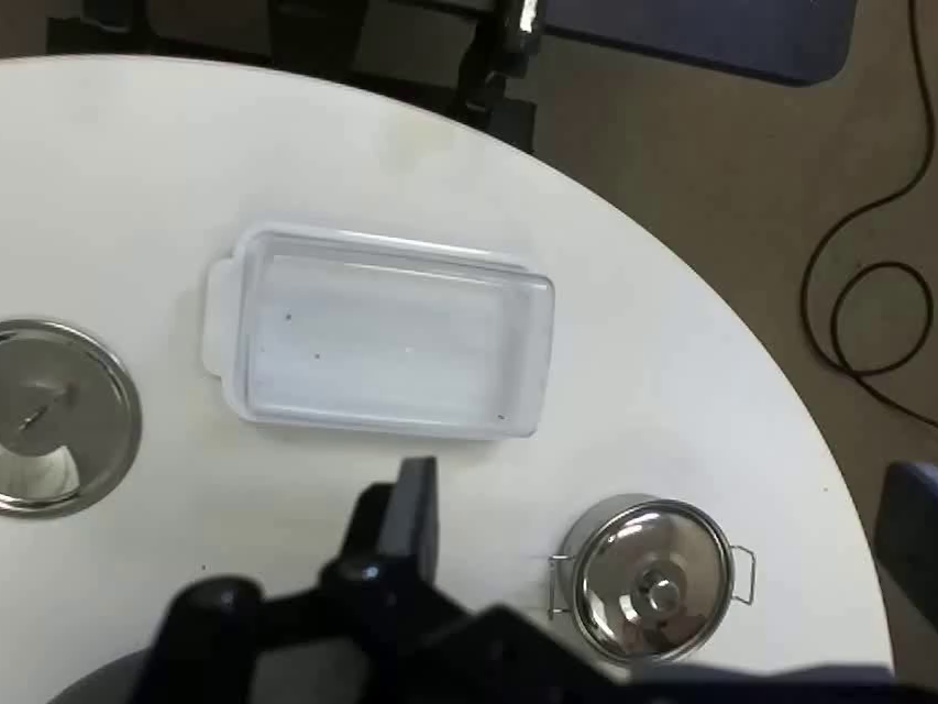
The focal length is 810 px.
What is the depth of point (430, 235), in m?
0.426
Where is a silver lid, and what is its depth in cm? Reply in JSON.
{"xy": [31, 405], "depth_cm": 39.5}
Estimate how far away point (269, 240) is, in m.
0.402
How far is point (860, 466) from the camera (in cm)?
138.4
